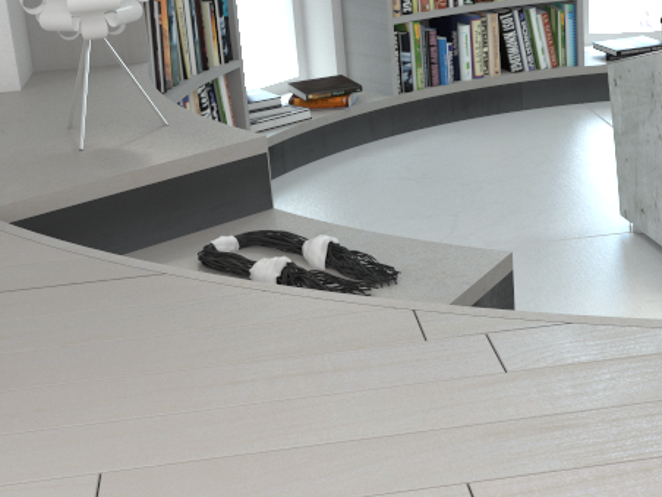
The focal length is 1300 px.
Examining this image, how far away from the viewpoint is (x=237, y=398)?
5.43ft

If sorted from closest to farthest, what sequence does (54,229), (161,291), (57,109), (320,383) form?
(320,383), (161,291), (54,229), (57,109)

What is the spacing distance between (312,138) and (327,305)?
345 cm

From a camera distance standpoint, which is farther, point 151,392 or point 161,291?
point 161,291

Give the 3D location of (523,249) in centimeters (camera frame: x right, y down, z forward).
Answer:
(62, 0, 413)

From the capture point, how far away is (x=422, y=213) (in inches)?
180

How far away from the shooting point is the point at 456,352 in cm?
173

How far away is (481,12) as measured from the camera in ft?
19.1

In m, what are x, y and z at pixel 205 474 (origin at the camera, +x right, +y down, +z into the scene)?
(-0.14, 0.25, 1.47)

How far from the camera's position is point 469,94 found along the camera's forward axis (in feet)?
19.0

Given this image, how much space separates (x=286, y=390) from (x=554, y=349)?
358mm

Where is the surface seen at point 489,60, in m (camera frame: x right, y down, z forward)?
(0.72, -0.85, 5.83)

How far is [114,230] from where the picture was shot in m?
2.76

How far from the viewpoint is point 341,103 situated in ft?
17.8

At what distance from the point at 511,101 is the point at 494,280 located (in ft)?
11.4

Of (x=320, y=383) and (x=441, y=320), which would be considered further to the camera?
(x=441, y=320)

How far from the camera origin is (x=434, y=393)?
1.62 metres

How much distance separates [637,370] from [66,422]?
717mm

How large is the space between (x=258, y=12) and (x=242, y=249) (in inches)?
967

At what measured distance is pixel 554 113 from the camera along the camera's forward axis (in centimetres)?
580

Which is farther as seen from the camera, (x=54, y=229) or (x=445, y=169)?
(x=445, y=169)

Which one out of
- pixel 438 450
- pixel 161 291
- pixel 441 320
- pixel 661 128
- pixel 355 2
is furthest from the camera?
pixel 355 2

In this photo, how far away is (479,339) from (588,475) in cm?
40
